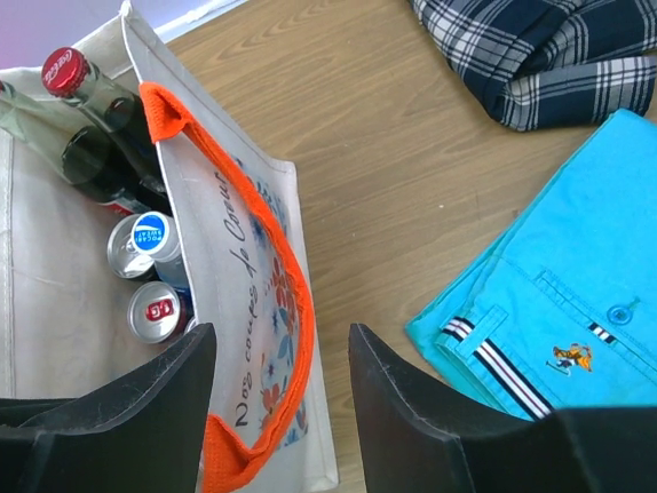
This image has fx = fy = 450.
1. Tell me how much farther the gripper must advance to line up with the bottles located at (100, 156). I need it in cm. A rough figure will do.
About 20cm, forward only.
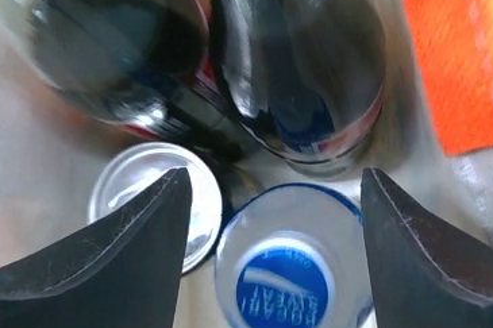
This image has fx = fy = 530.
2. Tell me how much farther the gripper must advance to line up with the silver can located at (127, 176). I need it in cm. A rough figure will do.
About 4cm, forward only.
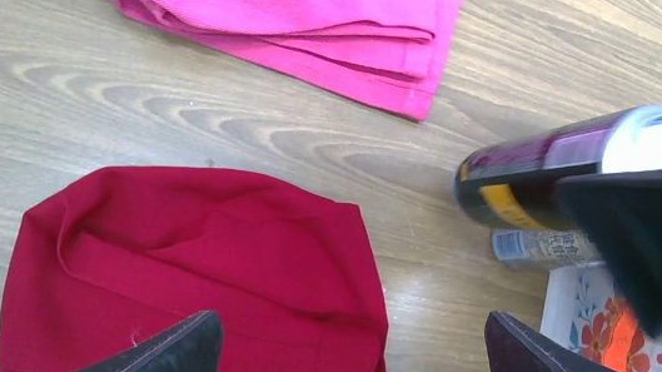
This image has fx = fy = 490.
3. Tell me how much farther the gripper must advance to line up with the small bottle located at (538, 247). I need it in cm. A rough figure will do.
About 15cm, forward only.
